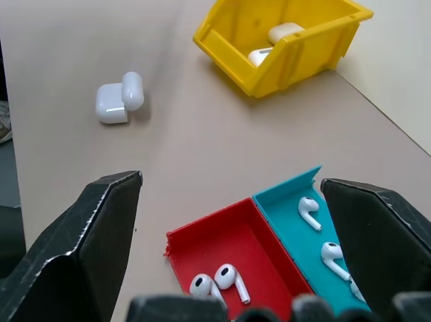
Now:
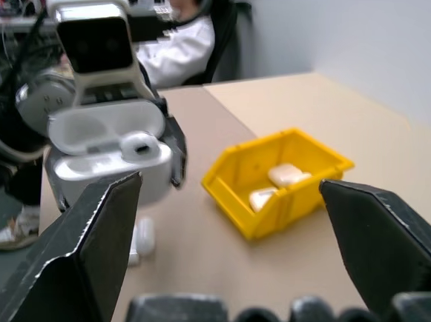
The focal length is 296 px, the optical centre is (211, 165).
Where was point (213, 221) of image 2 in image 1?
[208, 82]
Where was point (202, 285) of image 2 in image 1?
[199, 142]
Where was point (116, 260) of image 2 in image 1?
on the gripper
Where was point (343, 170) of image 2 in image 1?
[359, 20]
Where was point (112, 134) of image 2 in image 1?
out of view
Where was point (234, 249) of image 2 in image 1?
[232, 109]
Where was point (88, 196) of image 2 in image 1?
on the gripper
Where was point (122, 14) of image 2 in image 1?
out of view
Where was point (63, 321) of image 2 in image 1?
on the gripper
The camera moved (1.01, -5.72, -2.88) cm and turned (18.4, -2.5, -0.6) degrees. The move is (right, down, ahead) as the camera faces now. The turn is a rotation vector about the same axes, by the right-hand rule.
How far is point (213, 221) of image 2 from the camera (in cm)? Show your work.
Same point in image 1: (208, 82)
Lens distortion: small
Without the rotation = (208, 82) rotated by (-18.4, 2.5, 0.6) degrees = (221, 179)
Shift in y = 179 − 221 = -42 px
Pixels from centre = 179 − 165 = 14 px
Depth = (focal length × move down − pixels from centre × move ahead) ÷ shift = (296 × (-5.72) − 14 × (-2.88)) ÷ (-42) = (-1693.12 − (-40.32)) ÷ (-42) = -1652.8 ÷ (-42) = 39.4 cm
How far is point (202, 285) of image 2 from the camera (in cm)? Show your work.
Same point in image 1: (199, 142)
Lens distortion: small
Without the rotation = (199, 142) rotated by (-18.4, 2.5, 0.6) degrees = (212, 238)
Shift in y = 238 − 285 = -47 px
Pixels from centre = 238 − 165 = 73 px
Depth = (focal length × move down − pixels from centre × move ahead) ÷ shift = (296 × (-5.72) − 73 × (-2.88)) ÷ (-47) = (-1693.12 − (-210.24)) ÷ (-47) = -1482.88 ÷ (-47) = 31.6 cm
